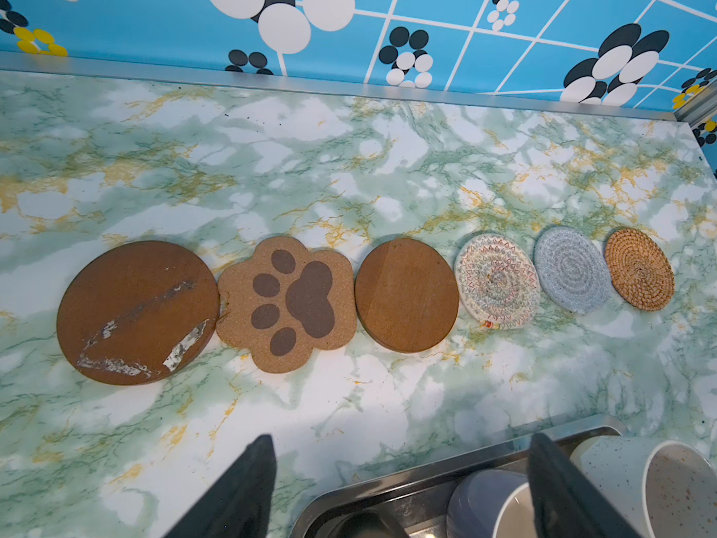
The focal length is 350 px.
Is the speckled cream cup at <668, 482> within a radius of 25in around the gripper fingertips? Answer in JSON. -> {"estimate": true}
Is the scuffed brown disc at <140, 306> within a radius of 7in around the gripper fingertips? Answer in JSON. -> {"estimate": false}
